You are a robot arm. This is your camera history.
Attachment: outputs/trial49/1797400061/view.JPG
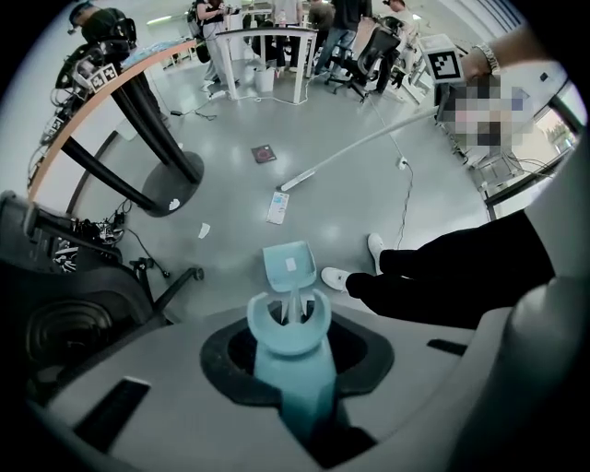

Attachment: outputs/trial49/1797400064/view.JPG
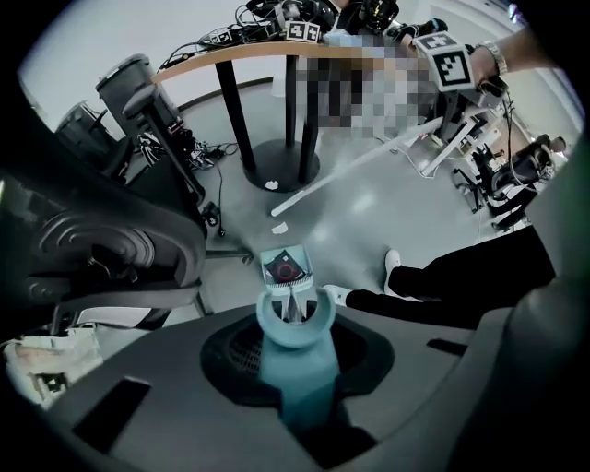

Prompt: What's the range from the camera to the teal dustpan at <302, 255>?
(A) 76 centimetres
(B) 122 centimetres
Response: (A) 76 centimetres

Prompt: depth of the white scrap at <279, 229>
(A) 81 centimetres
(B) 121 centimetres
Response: (A) 81 centimetres

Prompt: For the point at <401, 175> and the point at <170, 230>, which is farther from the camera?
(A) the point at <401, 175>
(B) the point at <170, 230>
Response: (A) the point at <401, 175>

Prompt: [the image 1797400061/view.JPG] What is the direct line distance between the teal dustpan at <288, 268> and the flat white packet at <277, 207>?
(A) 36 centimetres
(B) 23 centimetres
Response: (A) 36 centimetres

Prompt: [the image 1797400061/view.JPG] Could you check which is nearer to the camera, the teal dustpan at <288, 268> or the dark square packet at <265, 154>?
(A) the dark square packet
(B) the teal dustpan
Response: (B) the teal dustpan

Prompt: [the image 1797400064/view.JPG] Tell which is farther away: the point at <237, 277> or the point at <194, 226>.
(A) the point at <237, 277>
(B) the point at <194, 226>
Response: (A) the point at <237, 277>

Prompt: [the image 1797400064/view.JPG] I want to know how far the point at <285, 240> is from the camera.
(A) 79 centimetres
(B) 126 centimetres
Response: (A) 79 centimetres

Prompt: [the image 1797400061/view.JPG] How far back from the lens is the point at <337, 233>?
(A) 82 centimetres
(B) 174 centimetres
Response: (A) 82 centimetres

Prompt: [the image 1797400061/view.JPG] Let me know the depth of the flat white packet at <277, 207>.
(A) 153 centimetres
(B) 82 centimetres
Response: (B) 82 centimetres

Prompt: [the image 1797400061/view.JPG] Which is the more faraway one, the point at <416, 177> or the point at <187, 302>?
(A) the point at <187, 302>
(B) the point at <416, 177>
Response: (B) the point at <416, 177>

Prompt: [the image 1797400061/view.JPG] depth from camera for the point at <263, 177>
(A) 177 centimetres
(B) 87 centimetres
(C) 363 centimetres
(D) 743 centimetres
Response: (B) 87 centimetres

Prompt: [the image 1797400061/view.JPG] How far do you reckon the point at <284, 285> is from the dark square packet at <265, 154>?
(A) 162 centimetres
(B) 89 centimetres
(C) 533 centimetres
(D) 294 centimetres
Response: (B) 89 centimetres

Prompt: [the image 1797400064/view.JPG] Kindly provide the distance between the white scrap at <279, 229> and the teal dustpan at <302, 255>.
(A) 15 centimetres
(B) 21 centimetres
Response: (B) 21 centimetres

